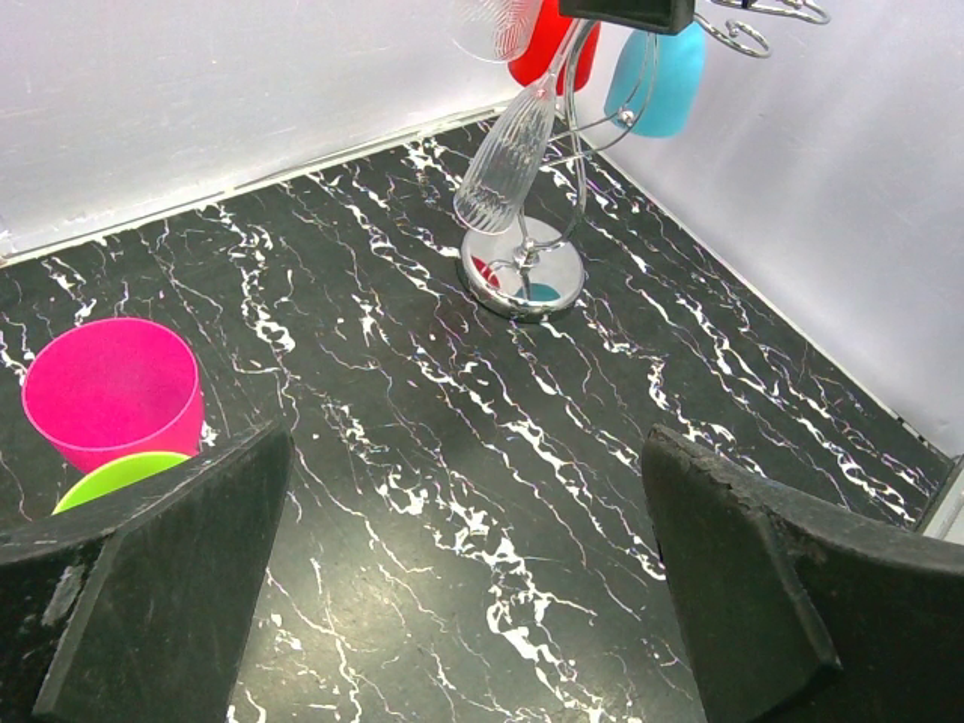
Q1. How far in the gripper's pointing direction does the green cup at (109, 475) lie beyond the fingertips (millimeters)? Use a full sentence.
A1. The forward offset of the green cup at (109, 475) from the gripper's fingertips along the gripper's axis is 62 millimeters.

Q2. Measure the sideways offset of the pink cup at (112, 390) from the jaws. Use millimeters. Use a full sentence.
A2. To line the gripper up with the pink cup at (112, 390), it needs to move 222 millimeters left.

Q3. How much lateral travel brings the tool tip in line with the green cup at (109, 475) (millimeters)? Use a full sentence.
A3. To line the gripper up with the green cup at (109, 475), it needs to move 178 millimeters left.

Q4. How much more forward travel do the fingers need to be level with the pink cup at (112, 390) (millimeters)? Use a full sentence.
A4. Along where the gripper points, the separation between its tips and the pink cup at (112, 390) is 139 millimeters.

